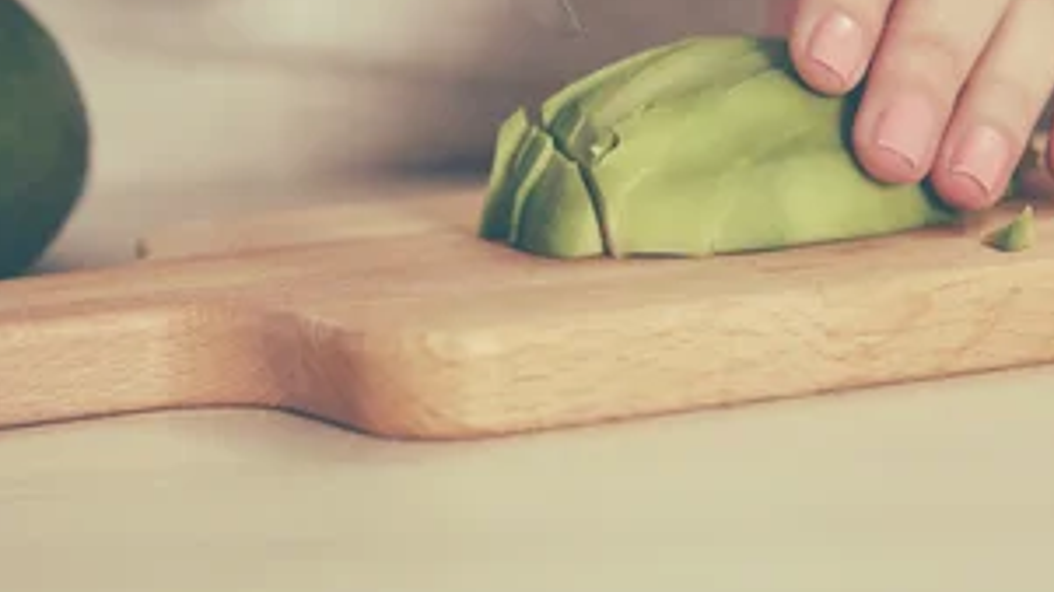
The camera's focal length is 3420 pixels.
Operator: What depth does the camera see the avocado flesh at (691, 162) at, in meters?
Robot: 0.786 meters
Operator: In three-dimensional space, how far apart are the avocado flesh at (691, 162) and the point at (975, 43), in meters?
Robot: 0.081 meters
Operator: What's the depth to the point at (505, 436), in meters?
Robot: 0.718 meters
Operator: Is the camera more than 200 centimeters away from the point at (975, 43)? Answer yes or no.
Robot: No
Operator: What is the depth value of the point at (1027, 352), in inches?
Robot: 29.7 inches
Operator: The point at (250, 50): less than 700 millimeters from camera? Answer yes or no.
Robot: No
